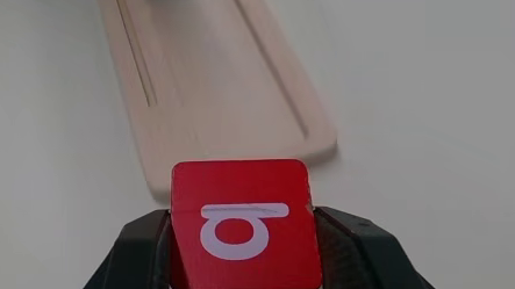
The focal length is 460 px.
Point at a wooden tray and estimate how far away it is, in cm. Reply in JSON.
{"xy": [216, 87], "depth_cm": 15.6}
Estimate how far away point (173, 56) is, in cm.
16.2
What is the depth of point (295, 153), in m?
0.144
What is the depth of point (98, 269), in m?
0.074
